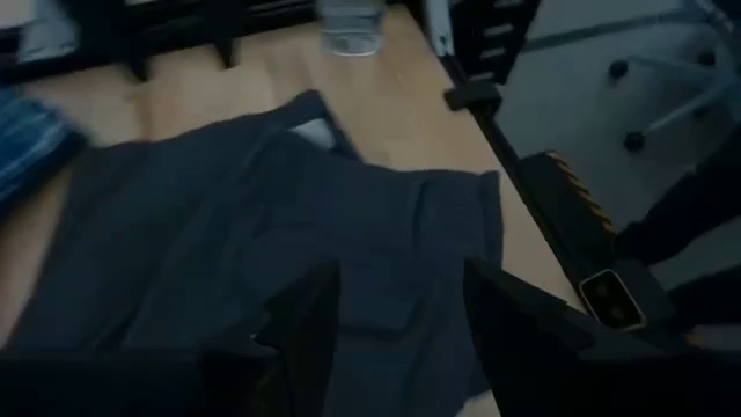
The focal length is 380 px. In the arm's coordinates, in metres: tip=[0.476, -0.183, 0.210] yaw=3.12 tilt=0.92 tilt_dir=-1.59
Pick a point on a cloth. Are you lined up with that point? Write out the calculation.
Cloth: pixel (398, 336)
Spot straight below the gripper: (390, 371)
Offset right in the image ~ 0.006 m
Offset up in the image ~ 0.021 m
Image right, in the arm's axes = (cos(yaw), sin(yaw)) = (cos(3.12), sin(3.12)) = (-1.000, 0.022)
Image up, in the arm's axes = (-sin(yaw), cos(yaw)) = (-0.022, -1.000)
Move = offset right * image right + offset up * image up = 0.006 * (-1.000, 0.022) + 0.021 * (-0.022, -1.000) = (-0.006, -0.021) m
Goal = tip + move = (0.476, -0.183) + (-0.006, -0.021) = (0.470, -0.204) m
Length of the move = sqrt((-0.006)**2 + (-0.021)**2) = 0.022 m
Lined up (within 0.02 m)? 0.022 >= 0.02, so no
